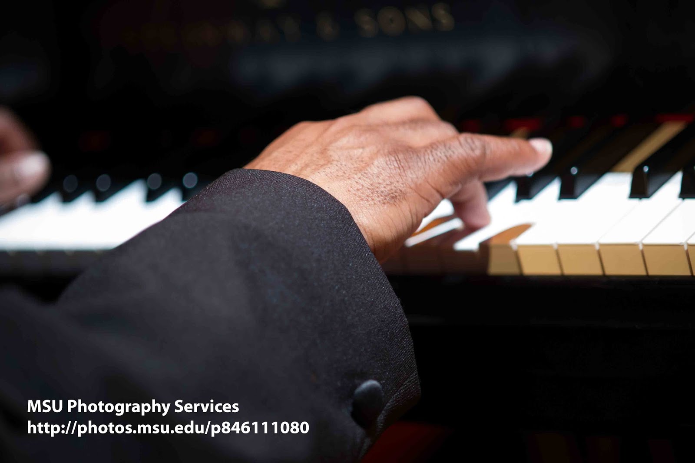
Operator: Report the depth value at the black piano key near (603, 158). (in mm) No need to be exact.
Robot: 531 millimeters
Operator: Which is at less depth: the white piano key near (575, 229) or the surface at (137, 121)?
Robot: the white piano key near (575, 229)
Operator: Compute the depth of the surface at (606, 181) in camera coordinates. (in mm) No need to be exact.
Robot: 513 millimeters
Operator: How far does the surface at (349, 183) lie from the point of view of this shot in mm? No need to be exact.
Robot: 452 millimeters
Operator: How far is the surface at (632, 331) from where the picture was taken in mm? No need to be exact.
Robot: 461 millimeters
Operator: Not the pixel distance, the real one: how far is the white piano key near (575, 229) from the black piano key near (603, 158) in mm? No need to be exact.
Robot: 83 millimeters
